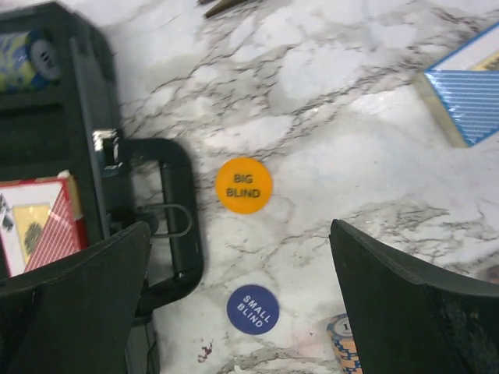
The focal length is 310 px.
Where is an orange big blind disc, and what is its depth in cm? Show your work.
Location: (243, 185)
Edge pixels: (214, 185), (272, 185)
Apparent size = 272 − 214 = 58 px
Actual size ≈ 5.0 cm
Depth = focal length × actual size / apparent size = 310 × 5.0 / 58 = 26.7 cm
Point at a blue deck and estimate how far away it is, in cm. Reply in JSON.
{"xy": [468, 86], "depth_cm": 21.0}
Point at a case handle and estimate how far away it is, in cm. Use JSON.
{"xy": [183, 219], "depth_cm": 25.4}
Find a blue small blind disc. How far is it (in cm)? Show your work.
Location: (253, 309)
Edge pixels: (227, 309), (279, 309)
Apparent size = 279 − 227 = 52 px
Actual size ≈ 4.8 cm
Depth = focal length × actual size / apparent size = 310 × 4.8 / 52 = 28.6 cm
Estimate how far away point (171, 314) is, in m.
0.294
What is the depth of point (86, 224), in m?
0.229
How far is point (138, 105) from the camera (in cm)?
26.6
